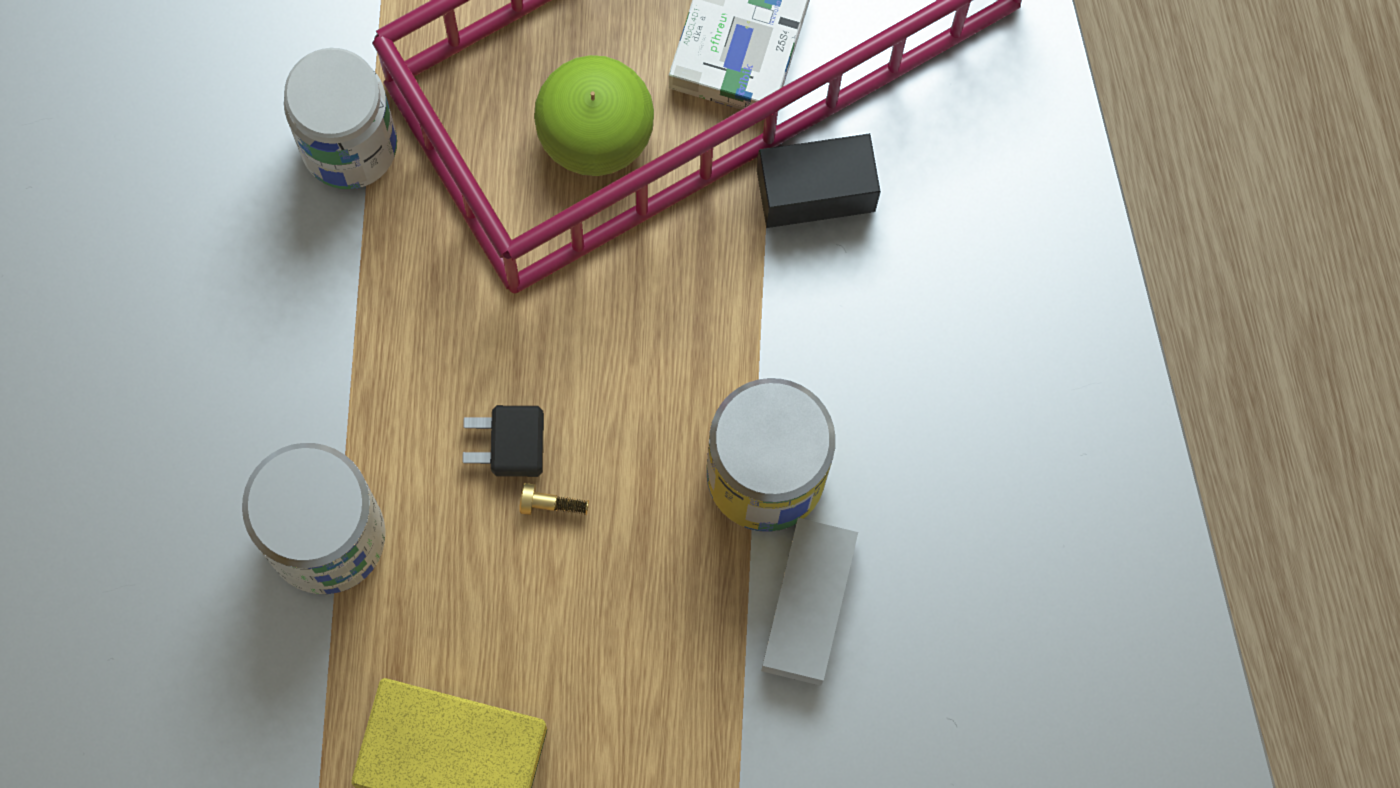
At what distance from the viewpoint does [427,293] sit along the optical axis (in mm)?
1837

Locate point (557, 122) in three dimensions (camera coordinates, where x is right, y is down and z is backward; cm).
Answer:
(-8.8, -16.7, -179.9)

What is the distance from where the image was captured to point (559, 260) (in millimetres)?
1830

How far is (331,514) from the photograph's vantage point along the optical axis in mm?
1695

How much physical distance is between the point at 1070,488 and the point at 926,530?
0.09 meters

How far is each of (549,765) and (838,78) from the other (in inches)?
17.91

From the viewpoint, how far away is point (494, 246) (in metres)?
1.76

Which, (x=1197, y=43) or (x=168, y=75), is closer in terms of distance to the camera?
(x=168, y=75)

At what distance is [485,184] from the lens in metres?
1.85

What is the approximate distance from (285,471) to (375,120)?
0.738 feet

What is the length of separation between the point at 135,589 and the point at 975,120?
1.979 ft

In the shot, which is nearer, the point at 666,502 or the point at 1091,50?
the point at 666,502

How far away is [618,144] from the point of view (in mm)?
1801

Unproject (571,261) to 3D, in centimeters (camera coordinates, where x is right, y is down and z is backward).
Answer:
(-8.0, -8.3, -183.4)

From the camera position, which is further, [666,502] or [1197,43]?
[1197,43]

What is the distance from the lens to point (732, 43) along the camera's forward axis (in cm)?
184.7

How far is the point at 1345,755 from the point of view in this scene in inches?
107.27
